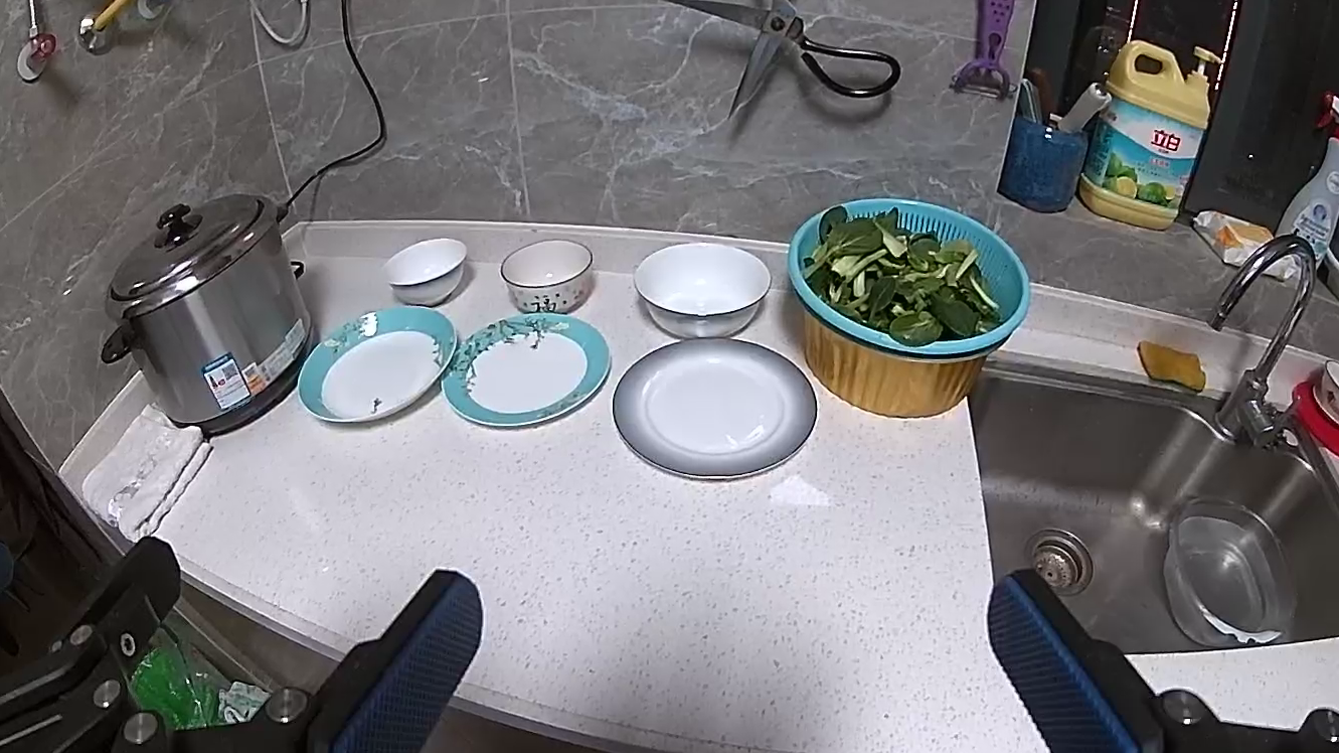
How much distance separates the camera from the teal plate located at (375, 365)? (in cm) approximately 67.1 centimeters
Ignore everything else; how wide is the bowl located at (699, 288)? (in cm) approximately 16.0 centimeters
